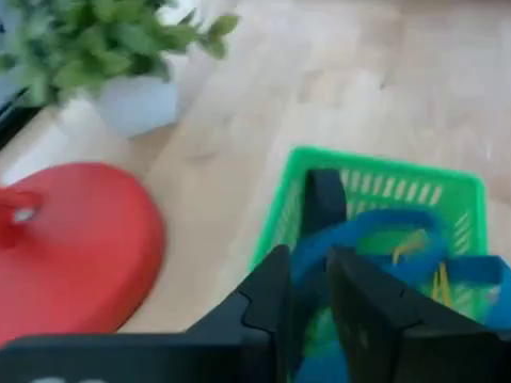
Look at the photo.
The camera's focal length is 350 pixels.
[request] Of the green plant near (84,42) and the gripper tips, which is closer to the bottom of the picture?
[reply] The gripper tips.
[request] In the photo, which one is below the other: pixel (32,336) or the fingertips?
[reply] Pixel (32,336).
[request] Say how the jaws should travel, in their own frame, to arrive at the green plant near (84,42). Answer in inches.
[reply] left 5.0, up 2.8, forward 5.3
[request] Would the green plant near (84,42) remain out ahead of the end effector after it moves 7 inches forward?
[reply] Nope.
